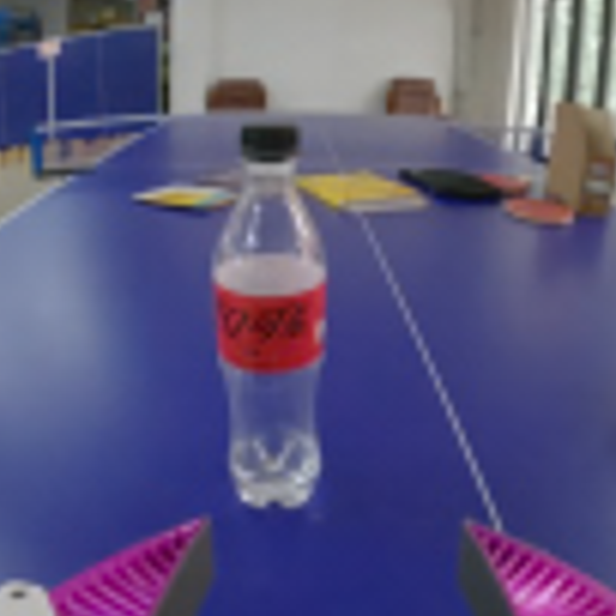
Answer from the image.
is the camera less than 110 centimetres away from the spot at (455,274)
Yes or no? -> Yes
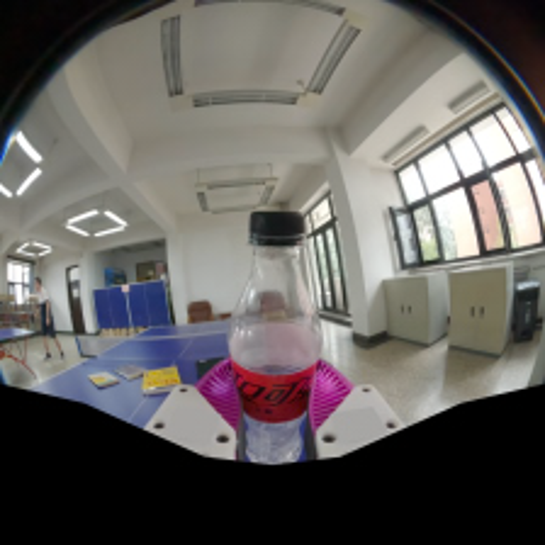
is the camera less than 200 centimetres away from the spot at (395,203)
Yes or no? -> No
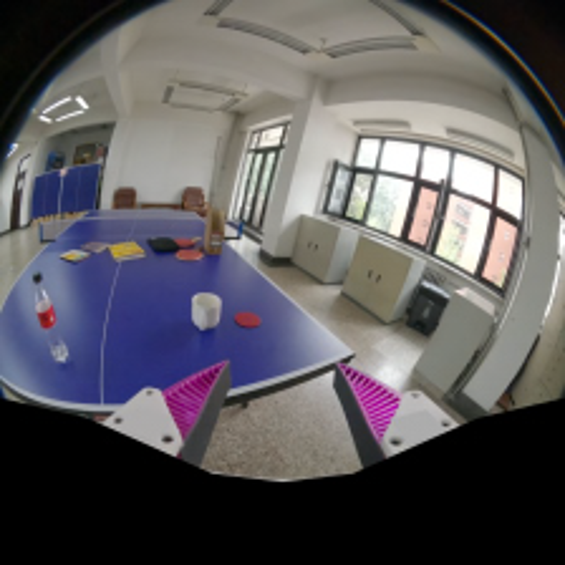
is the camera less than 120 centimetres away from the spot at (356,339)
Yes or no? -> No
